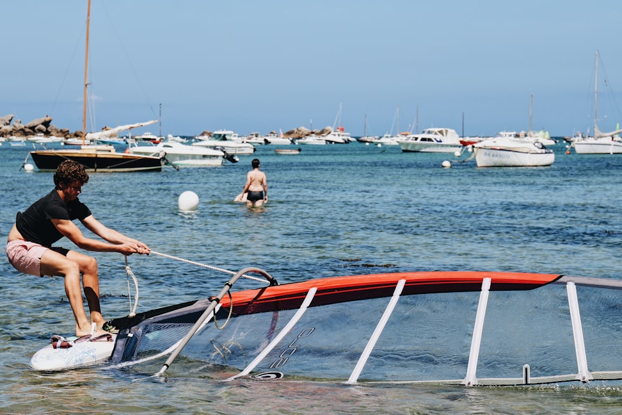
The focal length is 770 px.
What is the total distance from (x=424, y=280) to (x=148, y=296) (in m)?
4.70

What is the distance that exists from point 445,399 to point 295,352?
150 cm

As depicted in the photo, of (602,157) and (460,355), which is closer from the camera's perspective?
(460,355)

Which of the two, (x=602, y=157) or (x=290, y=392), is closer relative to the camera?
(x=290, y=392)

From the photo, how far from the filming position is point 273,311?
23.4 feet

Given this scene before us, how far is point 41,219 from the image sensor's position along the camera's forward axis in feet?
22.7

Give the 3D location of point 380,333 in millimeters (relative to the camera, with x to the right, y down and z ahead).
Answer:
(623, 1134, 6878)

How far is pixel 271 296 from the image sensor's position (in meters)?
7.13

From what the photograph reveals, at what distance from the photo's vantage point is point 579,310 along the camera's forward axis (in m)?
6.53

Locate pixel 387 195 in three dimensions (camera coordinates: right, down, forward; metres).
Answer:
(3.04, -0.47, 30.46)

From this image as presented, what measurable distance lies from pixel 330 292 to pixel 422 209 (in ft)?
57.5

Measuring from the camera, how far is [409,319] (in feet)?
22.4

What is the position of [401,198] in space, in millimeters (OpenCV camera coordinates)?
(3394, -323, 28703)

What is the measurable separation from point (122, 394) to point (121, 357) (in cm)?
87

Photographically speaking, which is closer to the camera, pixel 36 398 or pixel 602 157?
pixel 36 398

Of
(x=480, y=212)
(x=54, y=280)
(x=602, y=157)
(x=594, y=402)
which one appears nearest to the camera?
(x=594, y=402)

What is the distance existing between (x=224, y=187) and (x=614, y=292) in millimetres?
30068

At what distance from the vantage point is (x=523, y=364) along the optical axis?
6426 mm

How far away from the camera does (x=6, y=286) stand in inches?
424

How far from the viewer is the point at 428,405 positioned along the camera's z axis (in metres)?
5.95

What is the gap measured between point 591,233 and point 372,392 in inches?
501

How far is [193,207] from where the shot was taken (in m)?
22.7

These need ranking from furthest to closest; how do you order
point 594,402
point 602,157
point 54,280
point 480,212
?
point 602,157 > point 480,212 > point 54,280 > point 594,402
